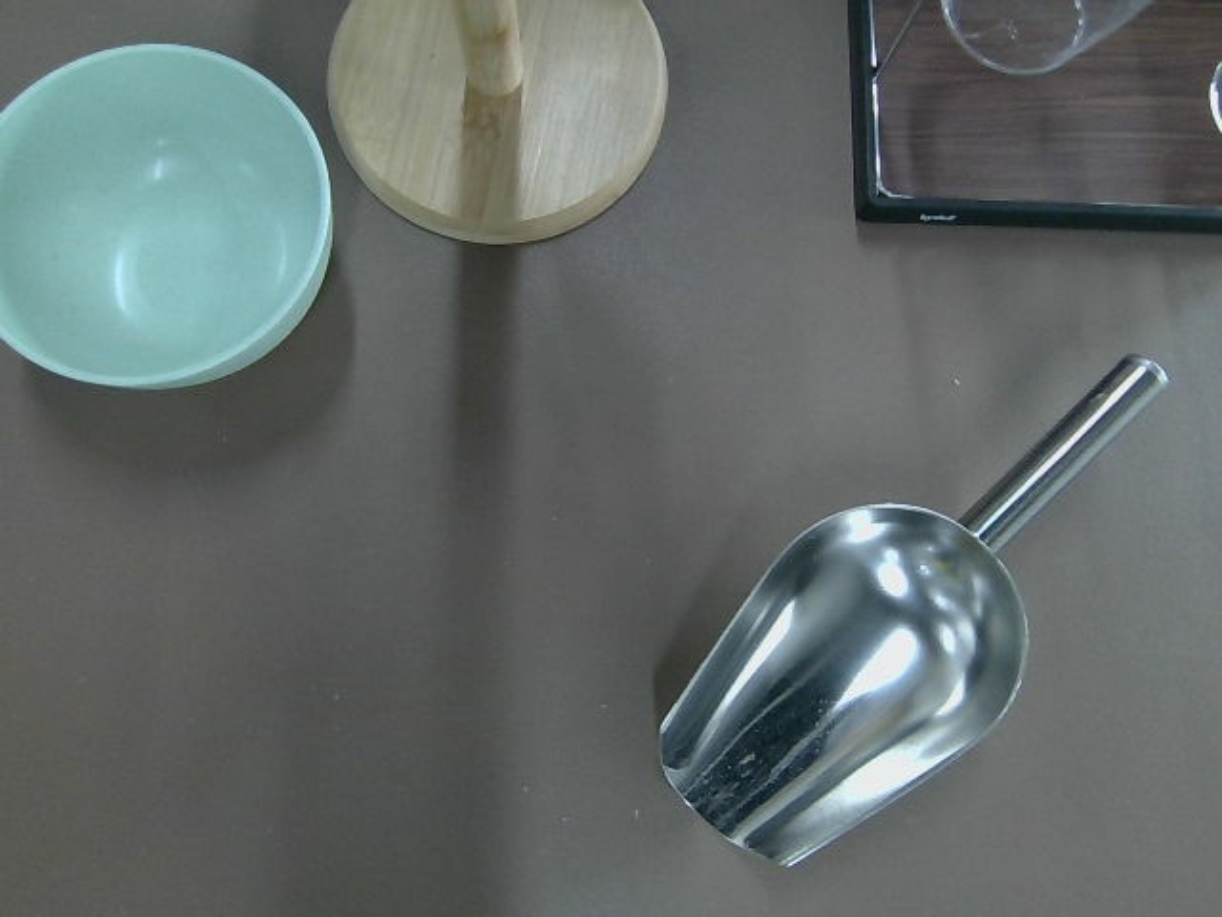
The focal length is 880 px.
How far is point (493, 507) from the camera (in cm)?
36.5
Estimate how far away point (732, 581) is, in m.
0.364
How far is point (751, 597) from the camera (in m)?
0.333
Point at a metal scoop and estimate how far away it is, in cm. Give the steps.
Location: (858, 679)
Opposite edges: (722, 832), (1128, 358)
Apparent size = √((1128 - 722)² + (832 - 358)²) = 624 px
Physical size ≈ 23.7 cm
Depth = focal length × physical size / apparent size = 880 × 23.7 / 624 = 33.4 cm
